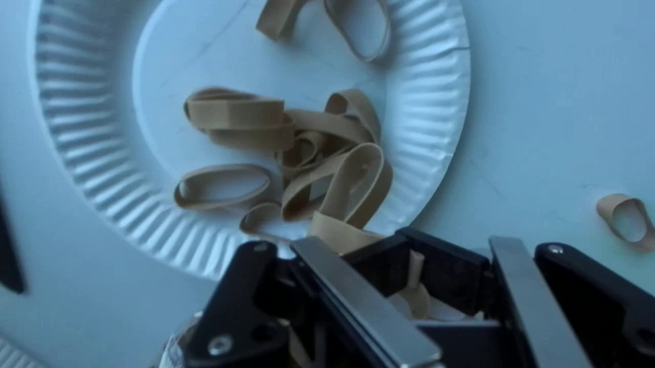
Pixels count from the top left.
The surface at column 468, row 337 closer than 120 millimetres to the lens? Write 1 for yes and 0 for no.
1

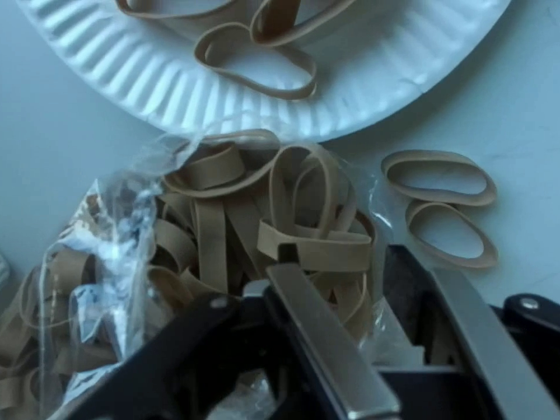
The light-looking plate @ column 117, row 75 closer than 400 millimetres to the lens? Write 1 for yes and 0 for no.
1

